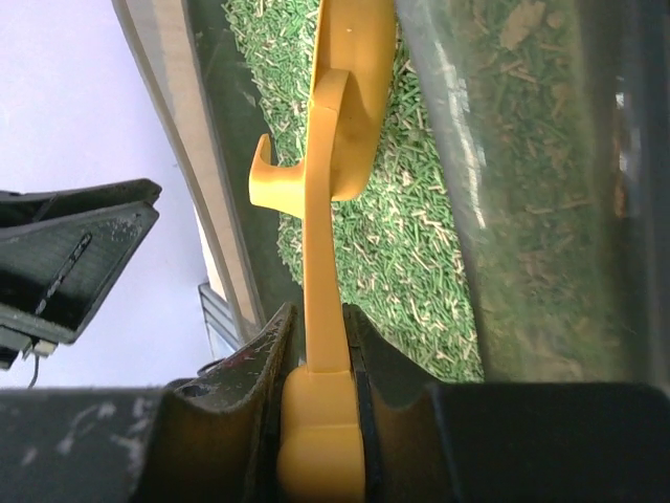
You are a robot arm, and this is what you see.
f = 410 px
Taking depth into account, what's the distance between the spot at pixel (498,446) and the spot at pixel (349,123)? approximately 134 millimeters
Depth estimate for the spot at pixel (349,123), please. approximately 151 millimeters
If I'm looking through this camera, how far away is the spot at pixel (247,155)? approximately 298 millimeters
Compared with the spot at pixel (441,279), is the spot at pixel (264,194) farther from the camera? no
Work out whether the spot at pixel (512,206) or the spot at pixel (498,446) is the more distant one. the spot at pixel (512,206)
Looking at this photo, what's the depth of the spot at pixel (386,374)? approximately 84 millimeters
